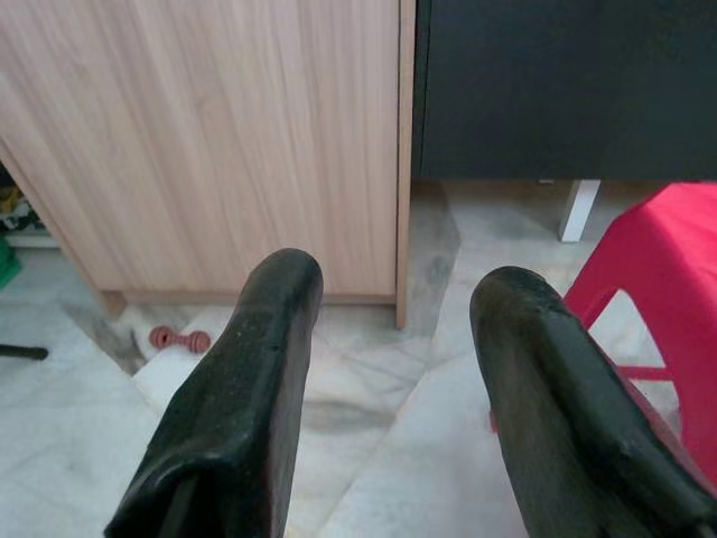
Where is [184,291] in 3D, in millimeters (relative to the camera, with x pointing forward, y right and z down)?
(806, -311, 40)

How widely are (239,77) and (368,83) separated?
0.152m

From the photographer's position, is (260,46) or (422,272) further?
(422,272)

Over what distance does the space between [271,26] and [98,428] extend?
0.644m

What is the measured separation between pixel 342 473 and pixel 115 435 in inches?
14.14

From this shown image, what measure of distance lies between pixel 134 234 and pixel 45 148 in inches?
6.54

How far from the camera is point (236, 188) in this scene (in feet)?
2.105

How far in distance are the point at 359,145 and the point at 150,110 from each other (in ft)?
0.870

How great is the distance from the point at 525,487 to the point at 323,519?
2.004 feet

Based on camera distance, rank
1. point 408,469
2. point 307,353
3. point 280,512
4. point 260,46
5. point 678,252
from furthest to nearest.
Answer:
1. point 408,469
2. point 260,46
3. point 678,252
4. point 307,353
5. point 280,512

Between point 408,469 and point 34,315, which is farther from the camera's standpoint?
point 34,315

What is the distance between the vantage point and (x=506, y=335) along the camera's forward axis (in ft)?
0.278

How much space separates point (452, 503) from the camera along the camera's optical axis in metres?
0.614

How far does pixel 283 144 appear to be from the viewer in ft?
1.929

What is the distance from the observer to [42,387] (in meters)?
0.773

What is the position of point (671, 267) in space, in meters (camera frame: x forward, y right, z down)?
(0.318, 0.220, -0.002)

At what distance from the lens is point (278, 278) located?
0.291 feet

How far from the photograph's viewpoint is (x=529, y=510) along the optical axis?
0.077 m

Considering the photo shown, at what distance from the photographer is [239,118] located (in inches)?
22.34

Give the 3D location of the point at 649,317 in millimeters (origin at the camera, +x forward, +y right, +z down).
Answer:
(334, 214, 36)

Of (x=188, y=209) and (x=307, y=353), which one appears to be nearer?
(x=307, y=353)

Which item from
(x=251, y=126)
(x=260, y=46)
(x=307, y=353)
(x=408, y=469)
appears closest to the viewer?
(x=307, y=353)

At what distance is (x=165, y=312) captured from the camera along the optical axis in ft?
2.881
